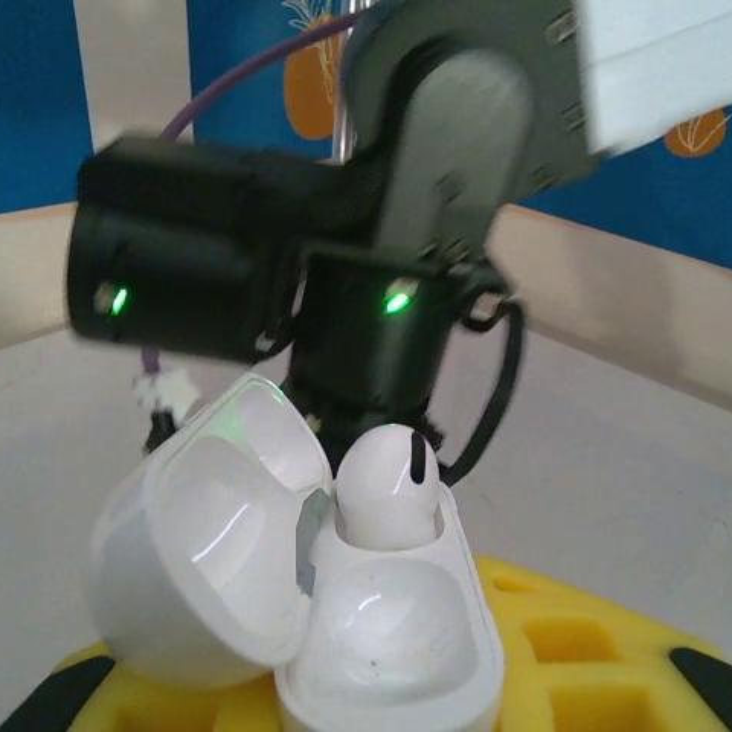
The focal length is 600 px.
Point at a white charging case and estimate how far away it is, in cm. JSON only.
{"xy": [217, 542], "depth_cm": 5.7}
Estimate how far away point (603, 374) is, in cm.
68.8
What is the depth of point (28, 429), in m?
0.502
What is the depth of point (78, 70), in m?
0.579
